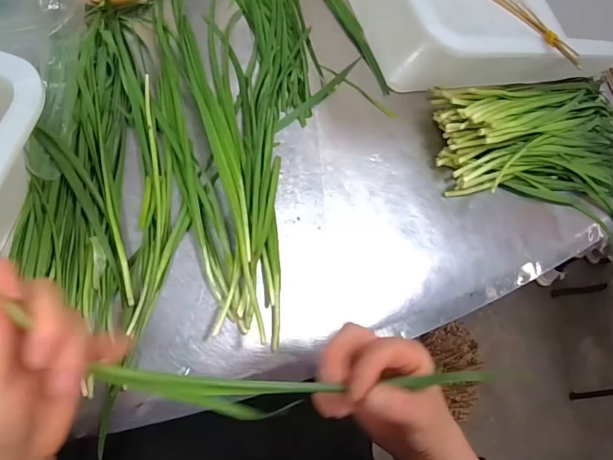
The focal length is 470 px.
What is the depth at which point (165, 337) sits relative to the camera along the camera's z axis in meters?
0.374

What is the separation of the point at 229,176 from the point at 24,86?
0.199m

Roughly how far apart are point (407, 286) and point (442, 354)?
1.291ft

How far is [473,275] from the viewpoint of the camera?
0.479 metres

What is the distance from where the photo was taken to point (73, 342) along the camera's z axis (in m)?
0.212

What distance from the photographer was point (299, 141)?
1.524 feet

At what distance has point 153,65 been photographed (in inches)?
17.02

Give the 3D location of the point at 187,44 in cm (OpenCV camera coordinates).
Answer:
(-11.8, -19.6, 45.1)

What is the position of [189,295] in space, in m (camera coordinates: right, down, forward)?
(-0.098, 0.056, 0.387)

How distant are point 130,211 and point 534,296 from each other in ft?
4.270

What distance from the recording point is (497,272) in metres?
0.490

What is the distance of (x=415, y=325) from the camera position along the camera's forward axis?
0.451 meters

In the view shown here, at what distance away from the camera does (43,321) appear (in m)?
0.205

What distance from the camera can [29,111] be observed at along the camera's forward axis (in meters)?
0.247

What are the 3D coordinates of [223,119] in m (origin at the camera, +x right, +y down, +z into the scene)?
(-0.078, -0.107, 0.435)

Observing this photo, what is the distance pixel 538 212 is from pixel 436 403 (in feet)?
1.087
